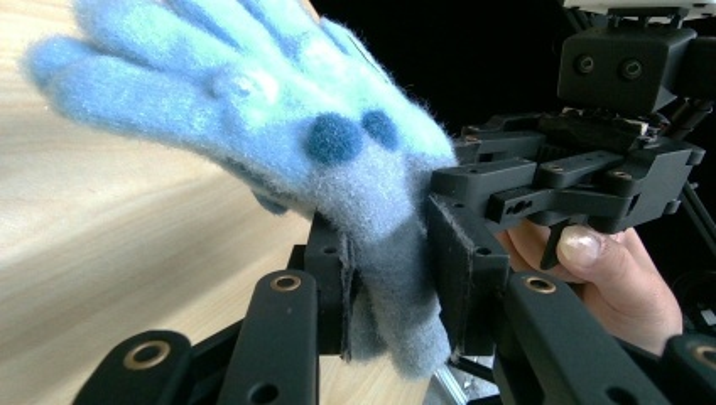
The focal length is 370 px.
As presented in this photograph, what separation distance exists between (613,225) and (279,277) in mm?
124

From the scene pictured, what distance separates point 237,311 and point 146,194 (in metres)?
0.080

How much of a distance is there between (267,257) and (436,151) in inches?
6.46

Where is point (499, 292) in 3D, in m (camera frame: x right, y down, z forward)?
(0.027, 0.017, 0.070)

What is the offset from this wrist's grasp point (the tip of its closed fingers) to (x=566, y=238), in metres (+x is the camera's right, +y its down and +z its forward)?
(0.071, 0.006, 0.027)

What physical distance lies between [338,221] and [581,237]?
0.103 meters

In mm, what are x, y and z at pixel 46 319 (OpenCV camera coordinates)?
(-120, 45, 140)

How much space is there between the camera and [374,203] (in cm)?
9.1

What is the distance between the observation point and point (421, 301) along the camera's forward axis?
94mm

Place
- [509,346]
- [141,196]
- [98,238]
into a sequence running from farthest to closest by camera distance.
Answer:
1. [141,196]
2. [98,238]
3. [509,346]

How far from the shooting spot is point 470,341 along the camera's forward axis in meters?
0.073

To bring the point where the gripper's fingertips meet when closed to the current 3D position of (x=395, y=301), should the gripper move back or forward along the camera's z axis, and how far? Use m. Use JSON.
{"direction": "back", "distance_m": 0.022}

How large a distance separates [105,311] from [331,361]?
0.136m

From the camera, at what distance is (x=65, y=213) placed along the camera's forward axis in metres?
0.161

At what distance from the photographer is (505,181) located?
0.339 feet

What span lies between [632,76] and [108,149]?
24.9cm

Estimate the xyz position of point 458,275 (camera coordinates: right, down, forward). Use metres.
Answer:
(0.020, 0.015, 0.074)

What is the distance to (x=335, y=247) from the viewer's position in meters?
0.080

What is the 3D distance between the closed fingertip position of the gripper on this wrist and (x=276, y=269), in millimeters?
146

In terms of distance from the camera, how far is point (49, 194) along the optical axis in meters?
0.160

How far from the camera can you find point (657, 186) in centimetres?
13.8

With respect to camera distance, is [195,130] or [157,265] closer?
[195,130]

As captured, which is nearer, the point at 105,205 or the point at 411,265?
the point at 411,265

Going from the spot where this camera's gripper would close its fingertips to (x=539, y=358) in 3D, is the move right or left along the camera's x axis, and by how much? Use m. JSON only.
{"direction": "right", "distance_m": 0.017}

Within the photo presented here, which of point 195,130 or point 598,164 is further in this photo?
point 598,164

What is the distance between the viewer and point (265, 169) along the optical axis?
0.092 meters

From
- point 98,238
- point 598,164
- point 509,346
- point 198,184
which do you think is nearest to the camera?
point 509,346
